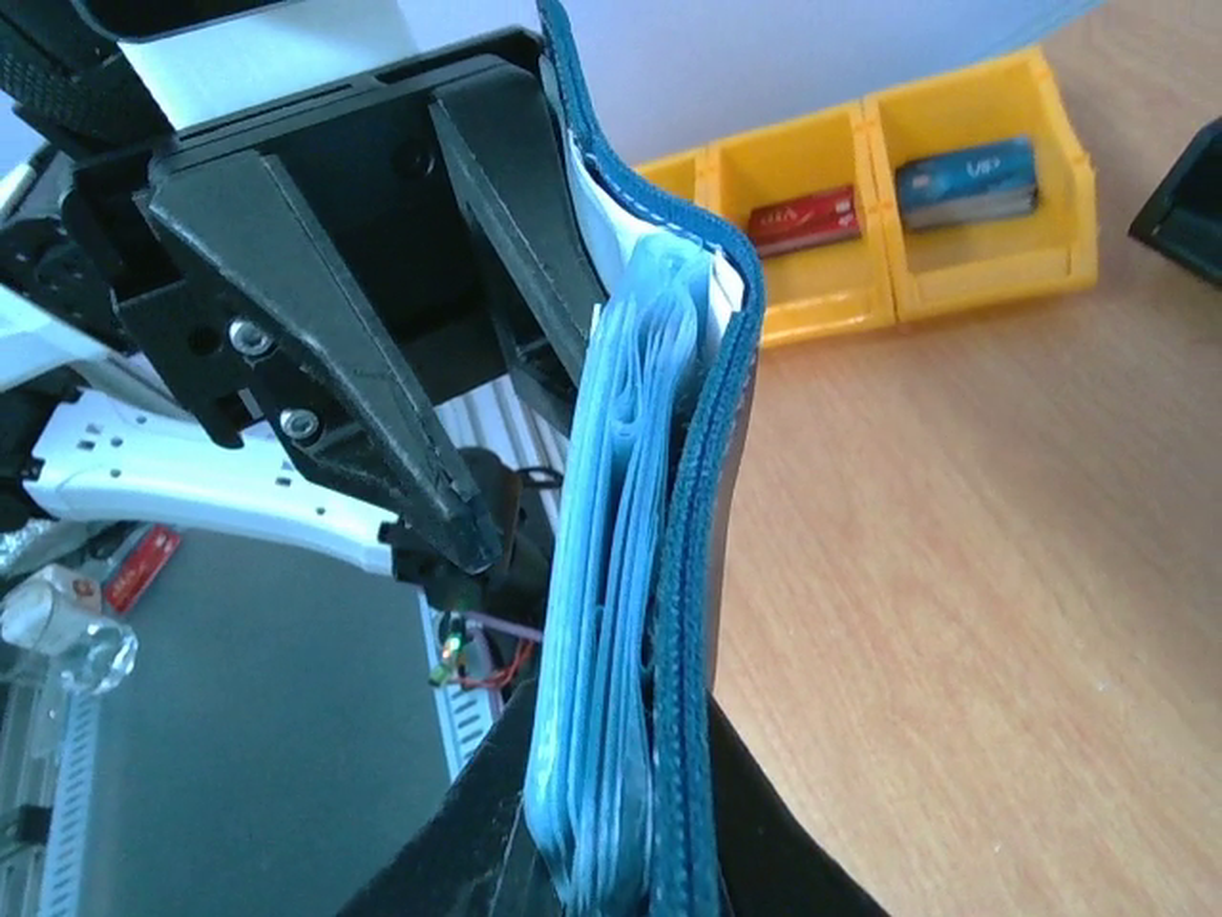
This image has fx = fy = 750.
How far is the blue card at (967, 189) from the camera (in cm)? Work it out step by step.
Real size ≈ 5.7 cm
Edge pixels: (962, 149), (972, 223)
Size in the image = √((972 − 962)² + (223 − 149)²) = 75 px
Distance = focal length × real size / size in the image = 750 × 5.7 / 75 = 57.0 cm
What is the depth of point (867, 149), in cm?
52.7
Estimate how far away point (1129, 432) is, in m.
0.438
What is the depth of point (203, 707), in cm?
61.9
